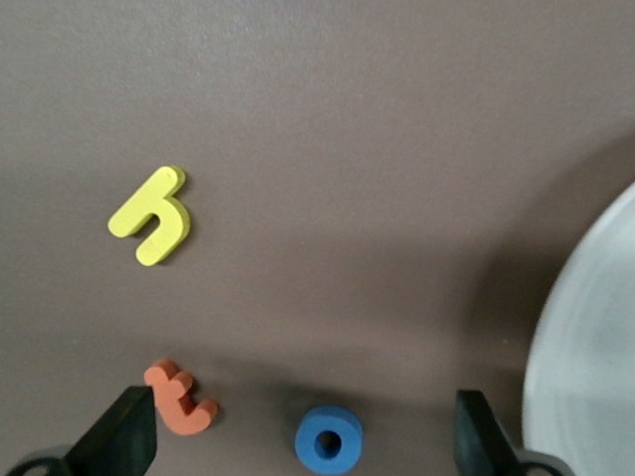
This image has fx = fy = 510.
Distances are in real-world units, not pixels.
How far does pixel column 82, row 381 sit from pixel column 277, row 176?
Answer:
115 mm
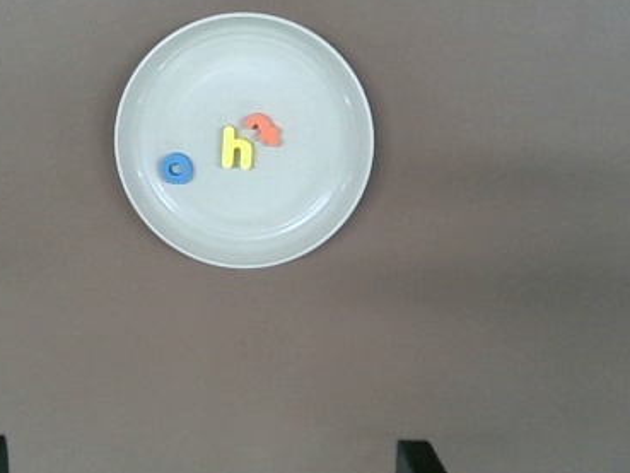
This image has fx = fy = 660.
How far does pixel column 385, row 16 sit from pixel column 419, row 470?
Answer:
423 mm
